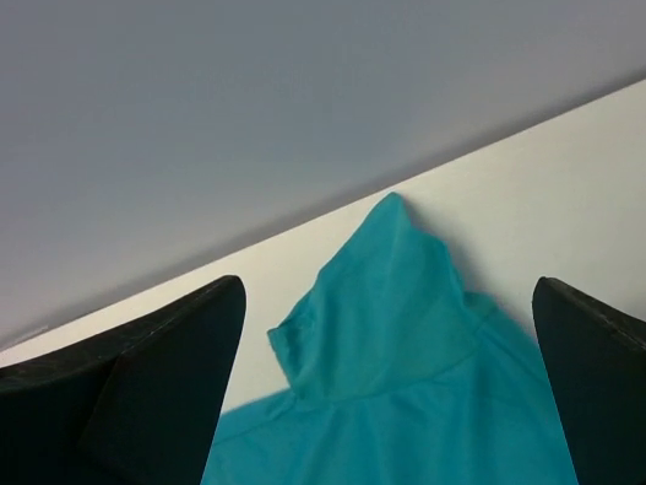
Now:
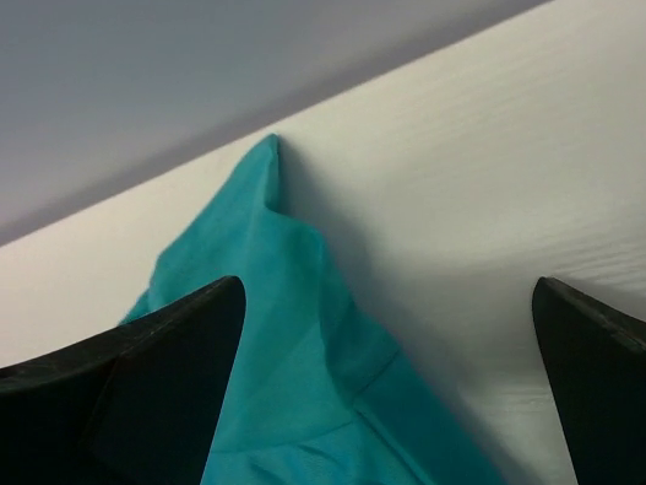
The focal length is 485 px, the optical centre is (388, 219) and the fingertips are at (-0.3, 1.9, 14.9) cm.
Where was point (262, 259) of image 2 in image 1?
[402, 263]
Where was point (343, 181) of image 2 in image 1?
[449, 216]
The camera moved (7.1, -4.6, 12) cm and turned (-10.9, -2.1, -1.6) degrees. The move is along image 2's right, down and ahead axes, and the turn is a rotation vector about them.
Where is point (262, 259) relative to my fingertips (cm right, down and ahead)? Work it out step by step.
Same point in image 1: (402, 263)
Lens distortion: small
Without the rotation = (402, 263) rotated by (10.9, 2.1, 1.6) degrees = (420, 171)
Parallax in x = 420 - 262 = 158 px
Pixels from centre = 420 - 388 = 32 px
Depth = (focal length * move right - pixels from centre * move ahead) / parallax = (485 * 7.1 - 32 * 12) / 158 = (3443.5 - 384) / 158 = 3059.5 / 158 = 19.4 cm
Right of the camera = (x - centre x) * depth / focal length = (262 - 388) * 19.4 / 485 = -5.0 cm
Down from the camera = (y - centre y) * depth / focal length = (259 - 219) * 19.4 / 485 = 1.6 cm
From the fingertips = (right, down, depth) - fingertips = (-5.0, 1.6, 19.4) - (-0.3, 1.9, 14.9) = (-4.7, -0.3, 4.5) cm
Between the fingers? no
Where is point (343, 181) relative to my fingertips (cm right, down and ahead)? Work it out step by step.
Same point in image 1: (449, 216)
Lens distortion: small
Without the rotation = (449, 216) rotated by (10.9, 2.1, 1.6) degrees = (470, 124)
Parallax in x = 470 - 343 = 127 px
Pixels from centre = 470 - 388 = 82 px
Depth = (focal length * move right - pixels from centre * move ahead) / parallax = (485 * 7.1 - 82 * 12) / 127 = (3443.5 - 984) / 127 = 2459.5 / 127 = 19.4 cm
Right of the camera = (x - centre x) * depth / focal length = (343 - 388) * 19.4 / 485 = -1.8 cm
Down from the camera = (y - centre y) * depth / focal length = (181 - 219) * 19.4 / 485 = -1.5 cm
From the fingertips = (right, down, depth) - fingertips = (-1.8, -1.5, 19.4) - (-0.3, 1.9, 14.9) = (-1.5, -3.4, 4.5) cm
Between the fingers? no
